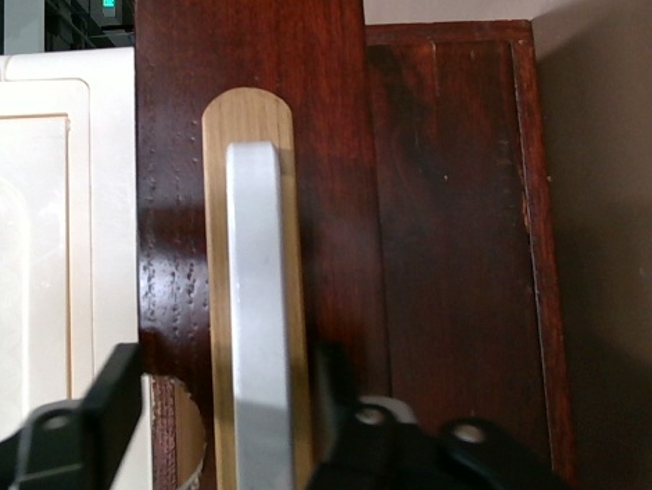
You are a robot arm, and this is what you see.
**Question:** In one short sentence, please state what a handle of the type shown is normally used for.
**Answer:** It is normally used for gripping in order to pull something open or push it closed.

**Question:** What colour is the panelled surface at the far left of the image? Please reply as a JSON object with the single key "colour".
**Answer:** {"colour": "white"}

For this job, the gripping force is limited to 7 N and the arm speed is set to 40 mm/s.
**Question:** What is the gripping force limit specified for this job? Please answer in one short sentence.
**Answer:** The gripping force limit is 7 N.

**Question:** Relative to my gripper, is the handle at [262, 286] on the left or the right?
**Answer:** right

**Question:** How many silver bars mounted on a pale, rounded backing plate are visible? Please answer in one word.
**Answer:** One

